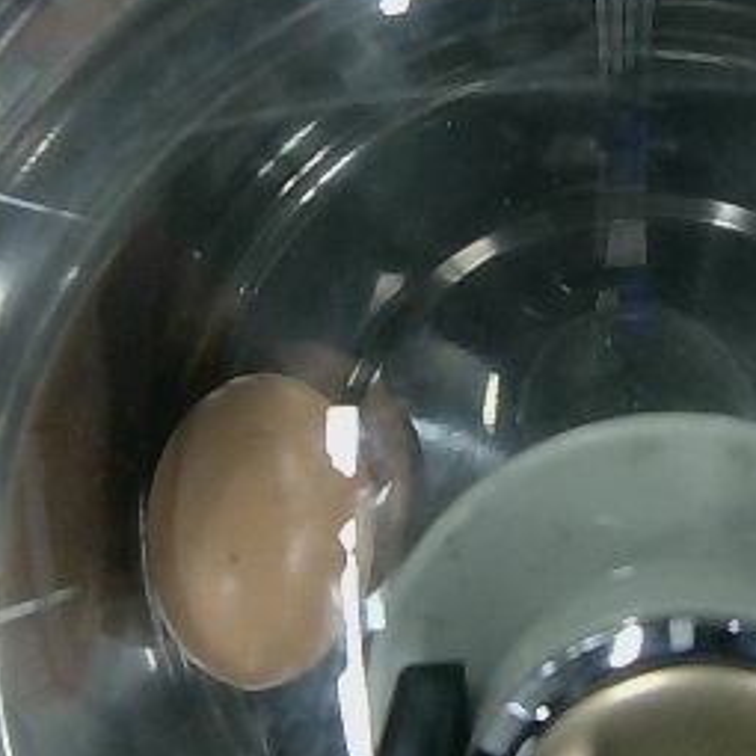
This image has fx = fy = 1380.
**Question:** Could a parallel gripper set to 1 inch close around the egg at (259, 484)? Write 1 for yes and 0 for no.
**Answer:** 0

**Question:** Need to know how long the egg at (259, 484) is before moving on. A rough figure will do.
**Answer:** around 2 inches

